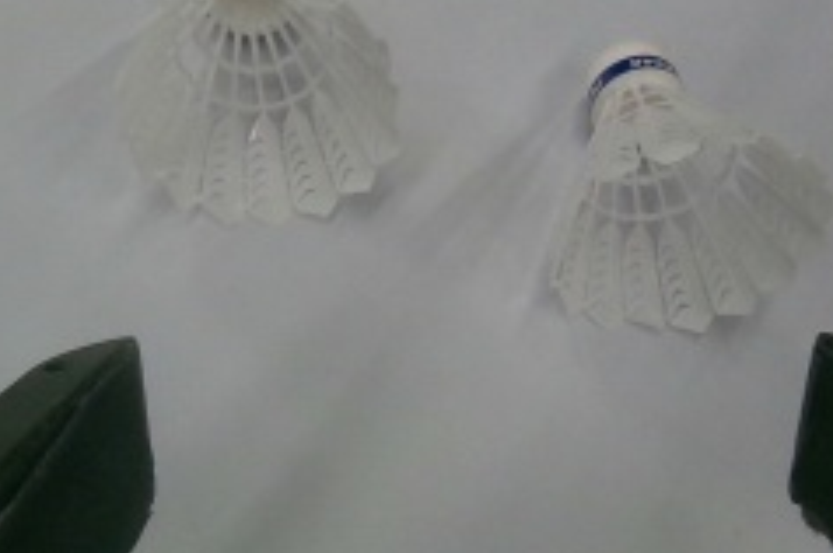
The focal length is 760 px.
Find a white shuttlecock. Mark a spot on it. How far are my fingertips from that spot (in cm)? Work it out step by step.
Where the fingertips would meet: pixel (460, 375), depth ≈ 11.4 cm
White shuttlecock: pixel (253, 85), depth ≈ 20.1 cm
Forward = object depth - fingertip depth = 20.1 - 11.4 = 8.7 cm
Right of the fingertips ≈ -4.7 cm
Down from the fingertips ≈ -7.1 cm
Distance = √(forward² + right² + down²) = √(8.7² + (-4.7)² + (-7.1)²) = 12.2 cm
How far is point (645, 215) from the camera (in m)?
0.211
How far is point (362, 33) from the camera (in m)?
0.163
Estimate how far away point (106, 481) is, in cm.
8.3
